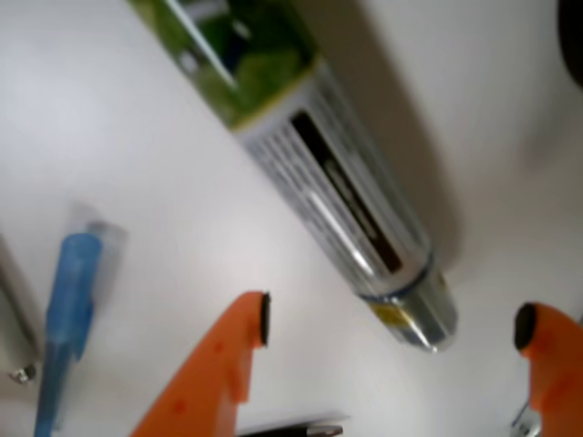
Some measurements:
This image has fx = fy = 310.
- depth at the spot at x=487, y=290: 9.8 centimeters
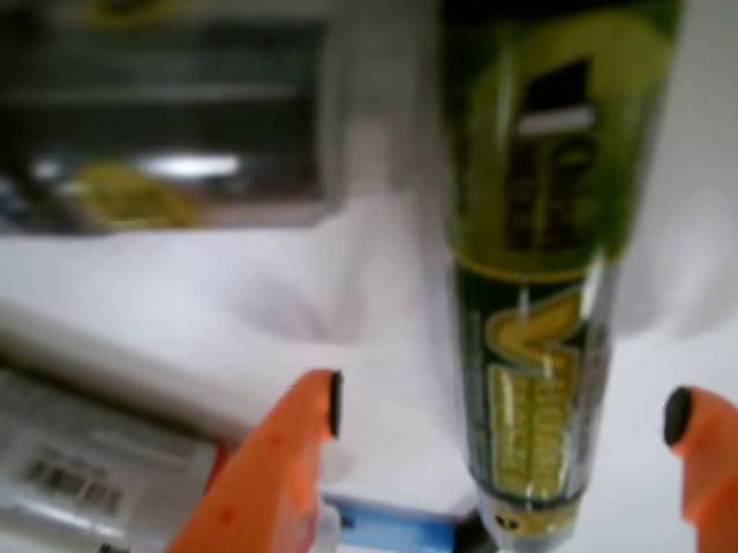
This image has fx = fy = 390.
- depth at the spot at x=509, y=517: 6.7 centimeters
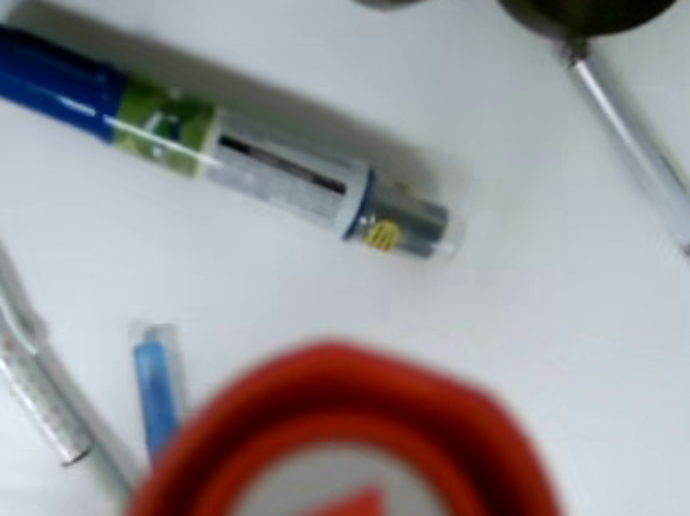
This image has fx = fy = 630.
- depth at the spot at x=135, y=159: 17.7 centimeters
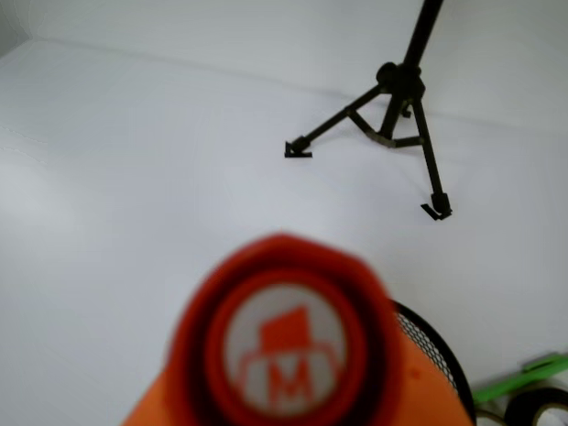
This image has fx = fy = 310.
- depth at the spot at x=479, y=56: 33.8 centimeters
